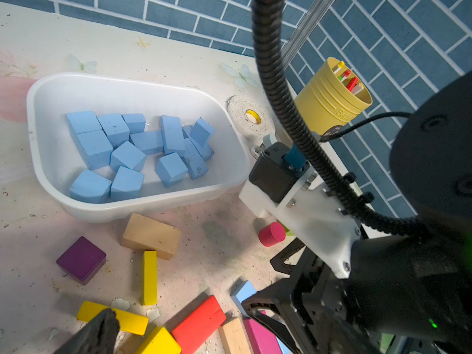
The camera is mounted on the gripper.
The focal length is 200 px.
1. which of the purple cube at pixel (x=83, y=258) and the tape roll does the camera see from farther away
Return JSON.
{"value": "tape roll"}
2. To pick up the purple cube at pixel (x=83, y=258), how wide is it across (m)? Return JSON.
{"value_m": 0.033}
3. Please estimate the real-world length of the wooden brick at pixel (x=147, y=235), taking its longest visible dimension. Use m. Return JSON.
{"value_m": 0.059}
